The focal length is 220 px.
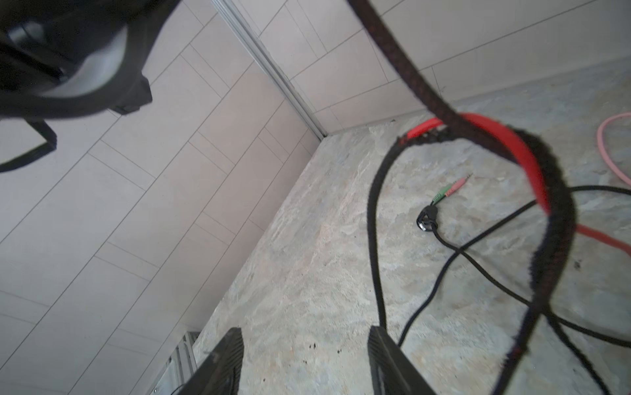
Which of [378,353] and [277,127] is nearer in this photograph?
[378,353]

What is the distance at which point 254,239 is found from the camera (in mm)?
722

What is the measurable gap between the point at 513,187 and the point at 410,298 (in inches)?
7.44

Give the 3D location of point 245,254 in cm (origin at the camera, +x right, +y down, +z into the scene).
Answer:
(-18.8, 12.7, 70.9)

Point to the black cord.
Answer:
(375, 239)

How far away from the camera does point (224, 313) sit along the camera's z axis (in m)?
0.569

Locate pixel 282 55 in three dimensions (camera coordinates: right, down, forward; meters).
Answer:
(-0.062, -0.419, 0.633)

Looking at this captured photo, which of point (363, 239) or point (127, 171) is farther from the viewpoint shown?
point (127, 171)

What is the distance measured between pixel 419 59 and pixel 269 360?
612 millimetres

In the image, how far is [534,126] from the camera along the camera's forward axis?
314 millimetres

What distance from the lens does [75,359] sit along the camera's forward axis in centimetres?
51.3

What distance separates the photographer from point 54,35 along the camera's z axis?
102 millimetres

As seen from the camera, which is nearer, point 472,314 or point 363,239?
point 472,314

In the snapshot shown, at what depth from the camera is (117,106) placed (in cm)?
14.0

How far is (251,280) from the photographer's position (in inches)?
22.47

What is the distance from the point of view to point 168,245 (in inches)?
23.34

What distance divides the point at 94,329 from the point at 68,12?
67.0cm

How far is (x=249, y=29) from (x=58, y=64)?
65.2 centimetres
